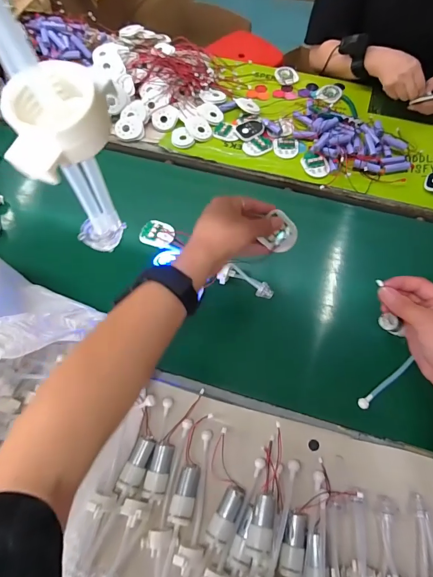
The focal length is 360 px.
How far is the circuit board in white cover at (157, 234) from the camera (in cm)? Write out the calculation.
Opposite edges: (140, 229), (174, 239)
Physical span: about 6.1 cm
Span in the image = sqrt((174 - 140)^2 + (239 - 229)^2) = 35 px
Distance from the camera = focal length * physical span / span in the image = 360 * 6.1 / 35 = 62.7 cm
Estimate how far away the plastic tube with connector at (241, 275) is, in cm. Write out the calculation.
Opposite edges: (218, 273), (273, 292)
Physical span: about 9.1 cm
Span in the image = sqrt((273 - 218)^2 + (292 - 273)^2) = 58 px
Distance from the camera = focal length * physical span / span in the image = 360 * 9.1 / 58 = 56.5 cm
